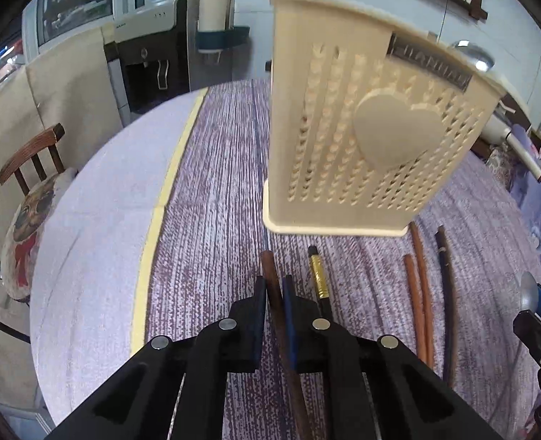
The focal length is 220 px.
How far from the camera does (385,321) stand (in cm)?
12.7

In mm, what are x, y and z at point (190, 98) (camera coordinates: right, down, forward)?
(-140, -212, 323)

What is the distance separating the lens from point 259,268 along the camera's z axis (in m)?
0.149

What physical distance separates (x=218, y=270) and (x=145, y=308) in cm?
5.9

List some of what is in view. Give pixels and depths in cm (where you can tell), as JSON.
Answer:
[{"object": "cream perforated utensil holder", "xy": [367, 143], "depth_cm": 10.0}, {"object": "dark brown chopstick", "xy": [270, 272], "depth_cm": 13.7}, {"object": "wooden chair", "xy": [32, 149]}]

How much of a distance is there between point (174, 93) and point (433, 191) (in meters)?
0.701

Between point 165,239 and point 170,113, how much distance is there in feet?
0.771

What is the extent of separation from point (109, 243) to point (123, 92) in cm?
78.2

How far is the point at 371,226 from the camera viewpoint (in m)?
0.165

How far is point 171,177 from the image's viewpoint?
199mm

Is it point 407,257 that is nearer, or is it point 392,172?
point 392,172

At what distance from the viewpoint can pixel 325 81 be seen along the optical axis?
76 millimetres

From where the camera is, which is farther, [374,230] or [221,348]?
[374,230]

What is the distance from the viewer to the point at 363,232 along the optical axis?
168 mm

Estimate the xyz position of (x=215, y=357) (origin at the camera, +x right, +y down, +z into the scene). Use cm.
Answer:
(-1.8, 4.4, 5.9)

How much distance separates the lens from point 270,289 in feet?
0.410

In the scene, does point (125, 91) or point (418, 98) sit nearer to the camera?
point (418, 98)

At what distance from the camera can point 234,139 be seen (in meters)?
0.243
